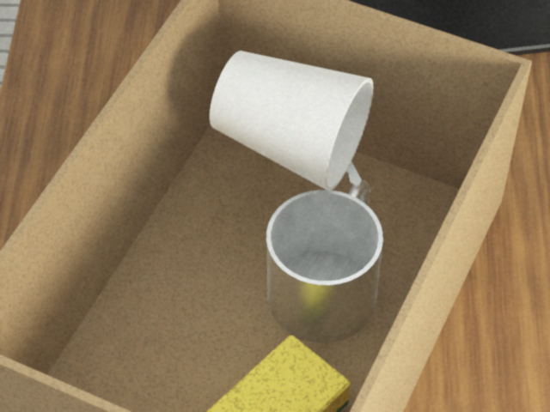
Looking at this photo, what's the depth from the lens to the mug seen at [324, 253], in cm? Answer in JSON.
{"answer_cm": 108.5}

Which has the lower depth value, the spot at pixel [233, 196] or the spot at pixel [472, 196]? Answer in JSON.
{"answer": "spot at pixel [472, 196]"}

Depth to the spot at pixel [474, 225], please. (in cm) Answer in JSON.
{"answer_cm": 101.4}

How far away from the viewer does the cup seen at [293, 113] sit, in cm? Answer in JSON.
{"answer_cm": 98.0}

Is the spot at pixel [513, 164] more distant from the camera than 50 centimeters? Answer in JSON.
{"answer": true}

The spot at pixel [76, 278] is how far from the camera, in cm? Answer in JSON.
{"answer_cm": 101.3}

